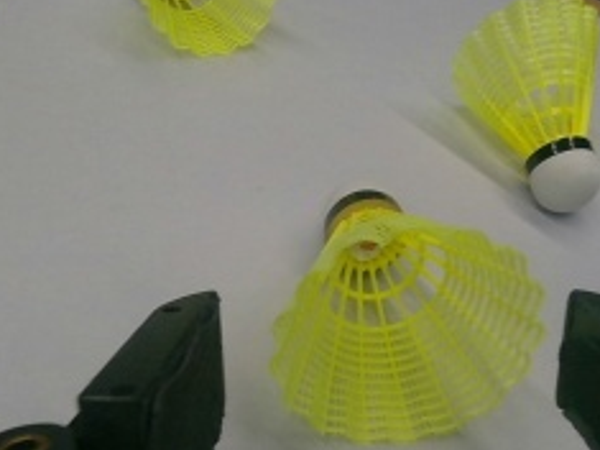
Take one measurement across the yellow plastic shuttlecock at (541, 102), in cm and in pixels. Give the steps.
Actual size: about 5.1 cm
Endpoints: (465, 102), (591, 102)
Apparent size = 591 - 465 = 126 px
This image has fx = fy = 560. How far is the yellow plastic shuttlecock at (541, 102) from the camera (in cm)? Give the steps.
Depth = focal length * actual size / apparent size = 560 * 5.1 / 126 = 22.7 cm
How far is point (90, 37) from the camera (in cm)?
24.8
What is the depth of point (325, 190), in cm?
21.1
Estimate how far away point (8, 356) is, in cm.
14.5
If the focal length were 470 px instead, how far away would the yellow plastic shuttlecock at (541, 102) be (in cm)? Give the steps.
Depth = focal length * actual size / apparent size = 470 * 5.1 / 126 = 19.0 cm
